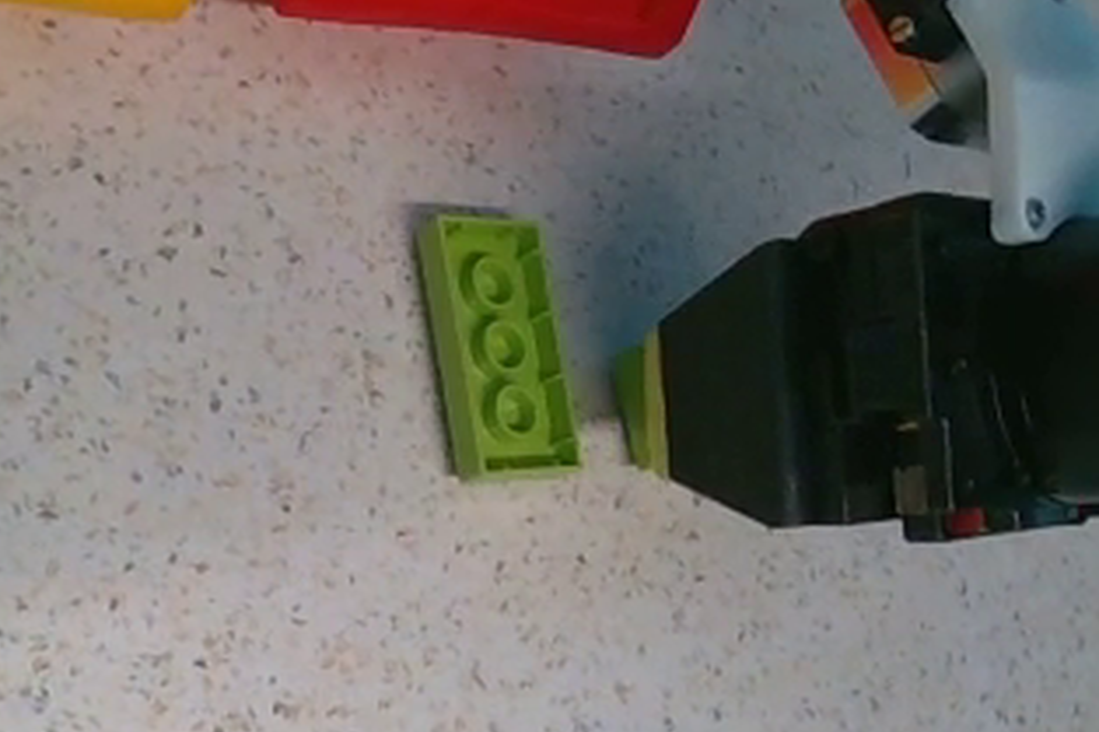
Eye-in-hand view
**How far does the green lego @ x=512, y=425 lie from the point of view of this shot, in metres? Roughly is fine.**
Looks like 0.33 metres.

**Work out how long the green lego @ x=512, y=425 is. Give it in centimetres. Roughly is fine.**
Approximately 6 centimetres.

